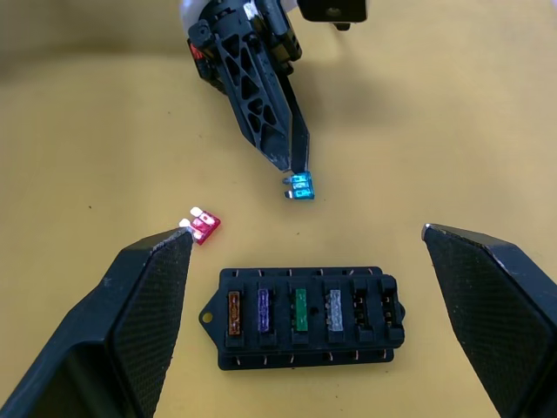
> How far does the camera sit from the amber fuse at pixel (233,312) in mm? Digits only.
157
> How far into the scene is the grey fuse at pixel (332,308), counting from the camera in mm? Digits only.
162
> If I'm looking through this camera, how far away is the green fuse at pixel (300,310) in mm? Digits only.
160
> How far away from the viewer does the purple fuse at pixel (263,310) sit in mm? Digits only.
157
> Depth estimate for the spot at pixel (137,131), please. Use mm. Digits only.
221
